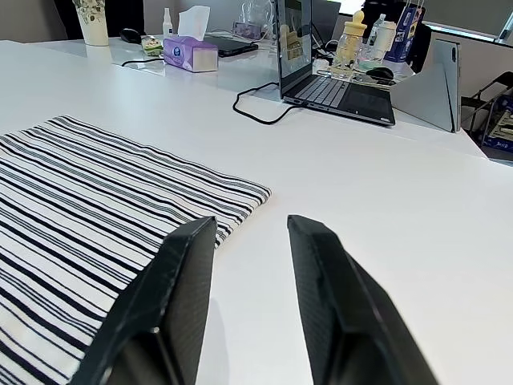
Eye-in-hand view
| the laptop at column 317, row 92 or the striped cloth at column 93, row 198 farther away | laptop |
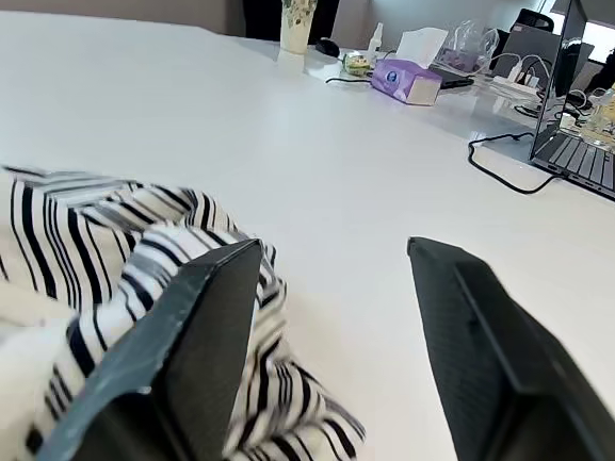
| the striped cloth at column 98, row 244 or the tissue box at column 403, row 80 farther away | tissue box |
